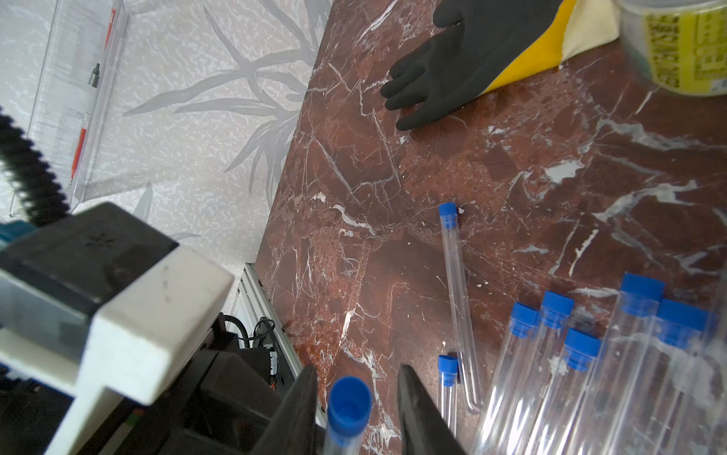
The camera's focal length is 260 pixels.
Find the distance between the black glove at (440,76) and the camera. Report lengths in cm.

The black glove at (440,76) sits about 25.5 centimeters away.

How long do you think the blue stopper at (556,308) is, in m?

Roughly 0.020 meters.

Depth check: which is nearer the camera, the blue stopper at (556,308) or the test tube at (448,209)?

The blue stopper, I think.

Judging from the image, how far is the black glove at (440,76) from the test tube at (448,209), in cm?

Somewhere around 12.6 centimeters.

